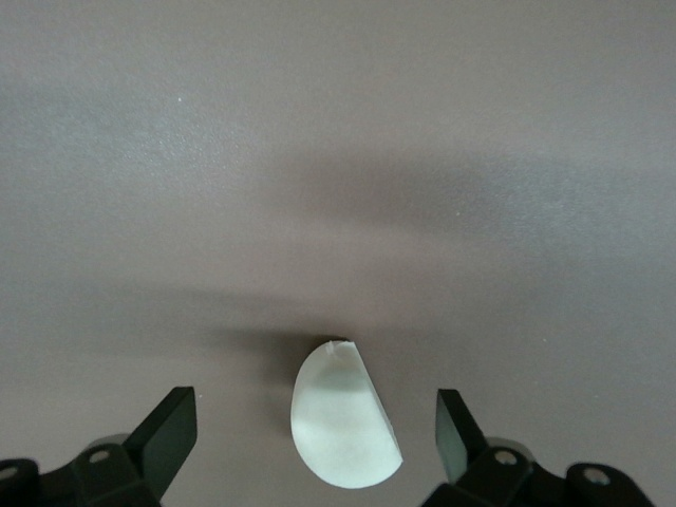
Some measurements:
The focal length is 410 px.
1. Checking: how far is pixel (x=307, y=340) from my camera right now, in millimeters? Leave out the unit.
208
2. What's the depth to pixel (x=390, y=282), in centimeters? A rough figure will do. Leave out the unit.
20
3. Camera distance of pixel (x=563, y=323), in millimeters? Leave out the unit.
214
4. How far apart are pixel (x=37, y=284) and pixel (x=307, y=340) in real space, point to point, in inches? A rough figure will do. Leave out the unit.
5
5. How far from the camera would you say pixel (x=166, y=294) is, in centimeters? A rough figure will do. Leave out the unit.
20
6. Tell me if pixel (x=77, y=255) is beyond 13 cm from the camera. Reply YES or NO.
YES
